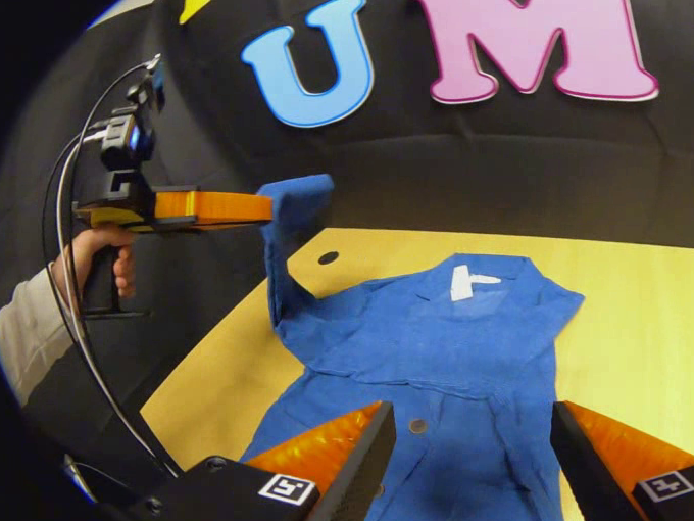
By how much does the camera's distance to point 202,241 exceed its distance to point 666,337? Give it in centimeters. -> 72.1 centimeters
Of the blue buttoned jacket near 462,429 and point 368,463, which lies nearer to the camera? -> point 368,463
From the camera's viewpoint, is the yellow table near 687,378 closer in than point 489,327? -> yes
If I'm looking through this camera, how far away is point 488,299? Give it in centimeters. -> 47.7 centimeters
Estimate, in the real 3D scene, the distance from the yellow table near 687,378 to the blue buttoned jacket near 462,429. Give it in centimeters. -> 29.1 centimeters
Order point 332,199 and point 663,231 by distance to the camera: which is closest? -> point 663,231
